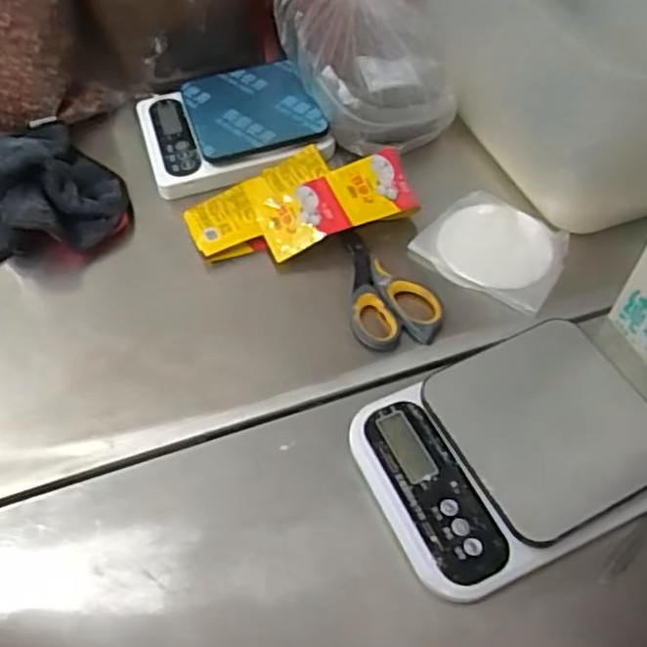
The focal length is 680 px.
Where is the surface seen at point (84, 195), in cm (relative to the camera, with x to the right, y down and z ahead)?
(-21.6, -11.5, 61.8)

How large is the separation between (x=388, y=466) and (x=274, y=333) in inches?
6.02

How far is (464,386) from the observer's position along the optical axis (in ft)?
2.280

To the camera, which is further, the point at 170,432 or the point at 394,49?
the point at 394,49

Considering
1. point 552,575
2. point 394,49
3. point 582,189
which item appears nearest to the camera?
point 552,575

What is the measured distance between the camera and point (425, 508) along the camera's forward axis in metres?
0.448

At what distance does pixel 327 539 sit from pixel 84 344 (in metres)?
0.248

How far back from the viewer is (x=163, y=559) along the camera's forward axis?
0.459 m

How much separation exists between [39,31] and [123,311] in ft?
0.909

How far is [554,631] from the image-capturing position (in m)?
0.420

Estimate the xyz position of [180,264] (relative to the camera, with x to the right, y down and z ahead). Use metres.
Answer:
(-0.129, -0.053, 0.615)

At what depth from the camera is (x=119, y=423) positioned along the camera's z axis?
0.500 metres

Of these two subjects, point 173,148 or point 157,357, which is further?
point 173,148

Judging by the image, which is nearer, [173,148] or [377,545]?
[377,545]

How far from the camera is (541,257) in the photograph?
1.885ft

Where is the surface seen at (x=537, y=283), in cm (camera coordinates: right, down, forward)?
(17.5, -3.2, 56.0)

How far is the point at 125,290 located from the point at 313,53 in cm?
27.5

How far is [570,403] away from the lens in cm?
66.3

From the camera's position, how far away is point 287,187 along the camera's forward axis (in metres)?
0.610

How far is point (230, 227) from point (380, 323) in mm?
165

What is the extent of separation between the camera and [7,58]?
0.620 m

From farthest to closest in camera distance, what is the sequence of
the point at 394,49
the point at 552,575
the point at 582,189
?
the point at 394,49 → the point at 582,189 → the point at 552,575

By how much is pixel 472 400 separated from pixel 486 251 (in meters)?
0.175
